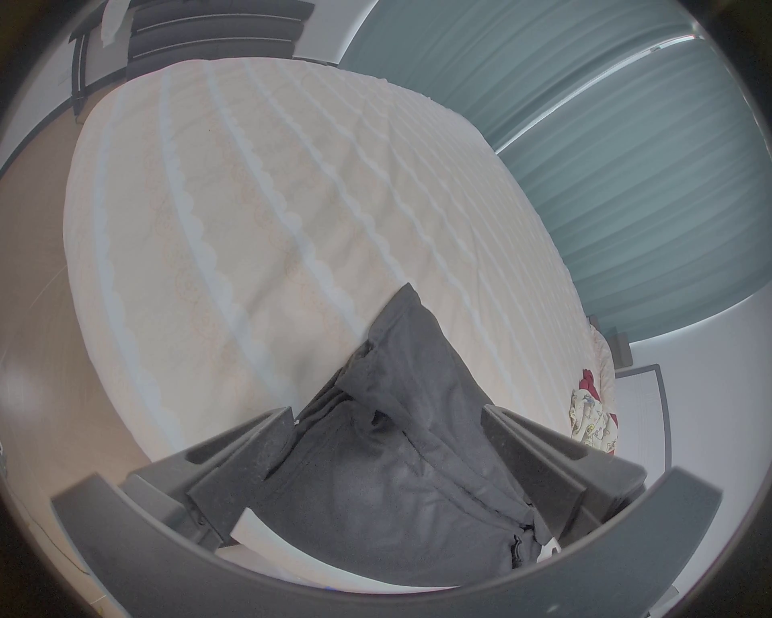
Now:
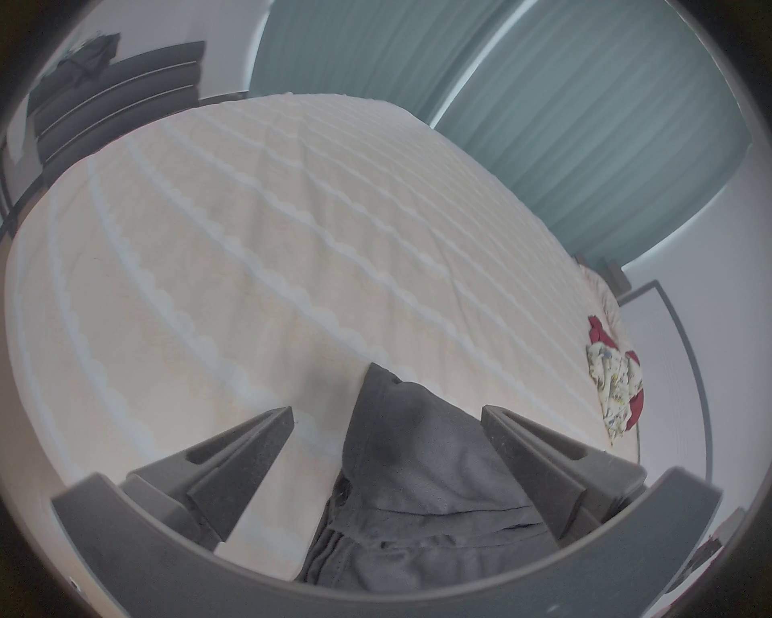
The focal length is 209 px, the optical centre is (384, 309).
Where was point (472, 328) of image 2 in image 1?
[482, 309]
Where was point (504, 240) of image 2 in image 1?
[528, 266]
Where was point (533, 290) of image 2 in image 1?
[540, 315]
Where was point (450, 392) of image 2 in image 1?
[454, 342]
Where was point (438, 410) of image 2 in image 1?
[443, 344]
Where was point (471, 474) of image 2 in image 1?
[454, 411]
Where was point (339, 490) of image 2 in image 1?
[353, 362]
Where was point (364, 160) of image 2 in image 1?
[434, 156]
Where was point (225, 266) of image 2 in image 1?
[320, 179]
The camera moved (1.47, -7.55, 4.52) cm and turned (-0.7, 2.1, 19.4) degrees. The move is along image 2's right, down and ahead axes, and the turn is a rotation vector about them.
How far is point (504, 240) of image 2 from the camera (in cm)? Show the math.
In image 1: (528, 266)
Lens distortion: too large to triangulate
Estimated depth: about 46.7 cm
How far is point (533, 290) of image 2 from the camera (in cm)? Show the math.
In image 1: (540, 315)
Lens distortion: too large to triangulate
Estimated depth: about 41.3 cm
